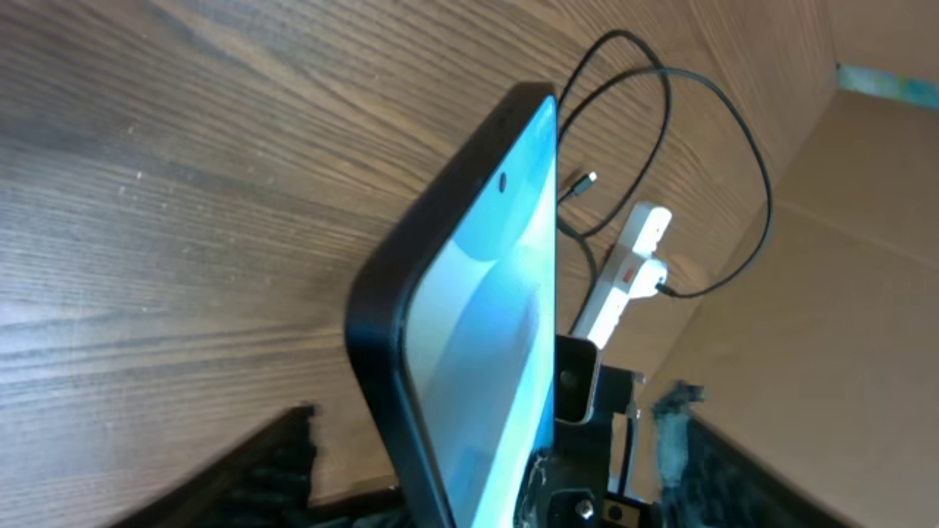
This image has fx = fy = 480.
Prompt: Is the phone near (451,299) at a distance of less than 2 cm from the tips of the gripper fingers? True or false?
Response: false

